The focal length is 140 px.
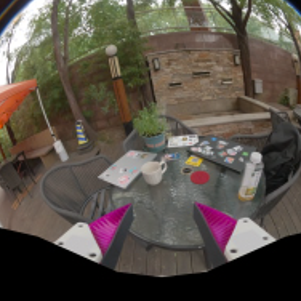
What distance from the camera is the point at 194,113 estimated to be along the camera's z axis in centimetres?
354.6

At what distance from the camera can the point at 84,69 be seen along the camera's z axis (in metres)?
2.715

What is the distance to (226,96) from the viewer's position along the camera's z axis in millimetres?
3213

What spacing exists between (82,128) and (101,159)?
232.7 cm

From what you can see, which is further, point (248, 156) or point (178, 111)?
point (178, 111)

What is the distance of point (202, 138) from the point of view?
0.887 m

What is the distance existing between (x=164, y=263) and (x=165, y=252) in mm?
127

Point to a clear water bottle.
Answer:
[250,176]

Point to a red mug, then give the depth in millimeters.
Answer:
(154, 173), 587 millimeters

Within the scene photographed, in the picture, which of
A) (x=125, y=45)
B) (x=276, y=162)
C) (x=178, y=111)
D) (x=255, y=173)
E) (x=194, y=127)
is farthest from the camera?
(x=178, y=111)

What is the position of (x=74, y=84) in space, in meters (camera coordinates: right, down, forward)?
(-2.009, -1.693, 2.912)

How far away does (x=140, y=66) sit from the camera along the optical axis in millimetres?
2690

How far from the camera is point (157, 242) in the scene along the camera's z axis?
0.376m

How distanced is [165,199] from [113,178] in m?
0.312

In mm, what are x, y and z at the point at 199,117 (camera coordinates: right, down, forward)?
(1252, -855, 3401)

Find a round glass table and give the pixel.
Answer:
[167, 212]

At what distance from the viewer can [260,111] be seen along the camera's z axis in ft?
7.373

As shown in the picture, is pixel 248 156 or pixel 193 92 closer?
pixel 248 156

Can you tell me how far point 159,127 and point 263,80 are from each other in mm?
4453

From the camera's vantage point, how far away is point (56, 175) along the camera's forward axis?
0.908 metres

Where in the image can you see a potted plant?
(151,127)
